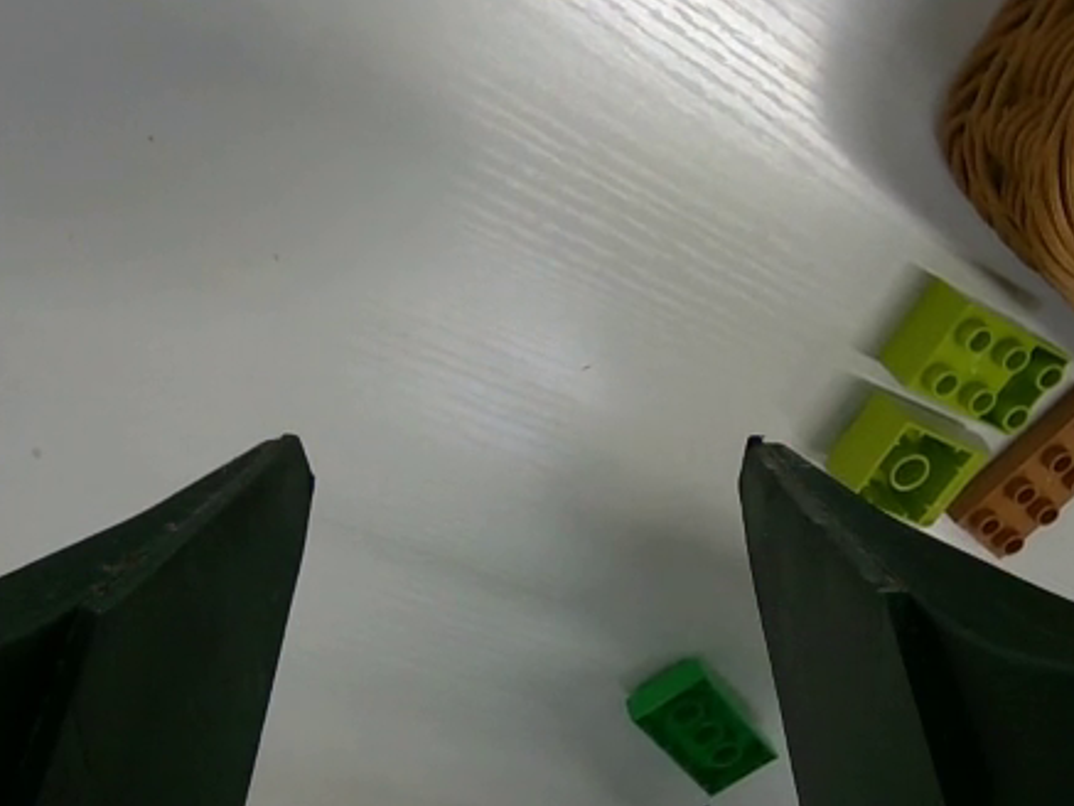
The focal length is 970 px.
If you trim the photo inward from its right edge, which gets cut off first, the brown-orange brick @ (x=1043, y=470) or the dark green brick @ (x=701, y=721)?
the brown-orange brick

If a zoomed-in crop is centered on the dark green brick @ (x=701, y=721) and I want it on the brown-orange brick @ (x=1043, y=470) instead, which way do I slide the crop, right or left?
right

